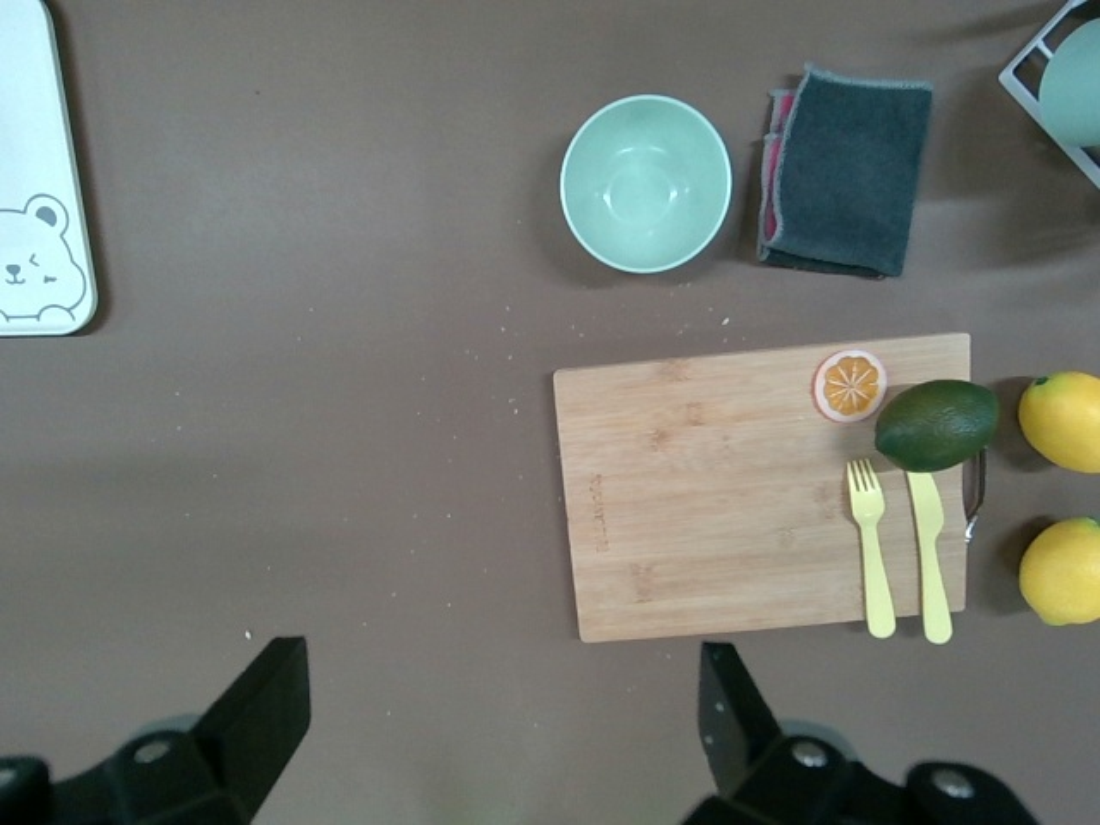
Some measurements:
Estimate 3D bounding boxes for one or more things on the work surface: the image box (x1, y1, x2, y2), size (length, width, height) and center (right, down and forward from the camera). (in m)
1. dark teal cloth: [760, 67, 932, 277], [0.140, 0.107, 0.042], [0.222, -0.176, 0.490] m
2. mint green bowl: [560, 95, 732, 273], [0.119, 0.118, 0.049], [0.069, -0.166, 0.495] m

